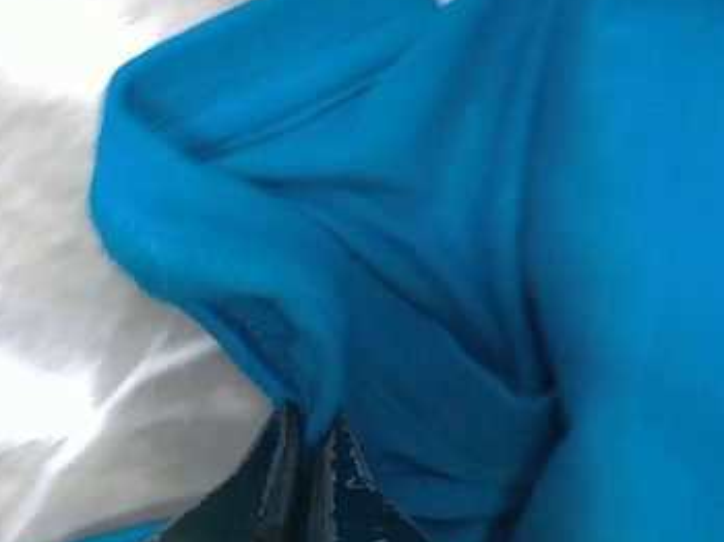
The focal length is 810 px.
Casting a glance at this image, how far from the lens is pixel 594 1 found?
146 millimetres

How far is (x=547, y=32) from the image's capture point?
5.86 inches

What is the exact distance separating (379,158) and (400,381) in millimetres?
41

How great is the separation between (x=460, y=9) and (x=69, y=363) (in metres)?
0.092

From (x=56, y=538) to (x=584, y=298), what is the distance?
4.18 inches

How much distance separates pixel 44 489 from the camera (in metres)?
0.142

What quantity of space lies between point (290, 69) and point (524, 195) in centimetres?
4.7

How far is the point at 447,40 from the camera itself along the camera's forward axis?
144 mm

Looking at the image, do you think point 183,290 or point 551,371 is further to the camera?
point 551,371

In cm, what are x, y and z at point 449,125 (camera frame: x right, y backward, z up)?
(1.5, -14.6, 2.6)

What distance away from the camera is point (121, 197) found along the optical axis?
0.436 ft

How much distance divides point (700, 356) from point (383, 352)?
63mm

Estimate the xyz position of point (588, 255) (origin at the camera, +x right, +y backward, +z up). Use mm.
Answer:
(41, -148, 3)

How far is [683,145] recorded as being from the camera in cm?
15.2

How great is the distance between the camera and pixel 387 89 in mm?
143

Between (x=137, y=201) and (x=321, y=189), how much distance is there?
1.25 inches

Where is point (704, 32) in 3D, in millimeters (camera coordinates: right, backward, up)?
(62, -152, 43)

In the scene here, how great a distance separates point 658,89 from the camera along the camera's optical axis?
0.492 ft

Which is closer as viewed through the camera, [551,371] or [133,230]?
[133,230]

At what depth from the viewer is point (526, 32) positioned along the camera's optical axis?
14.9 cm
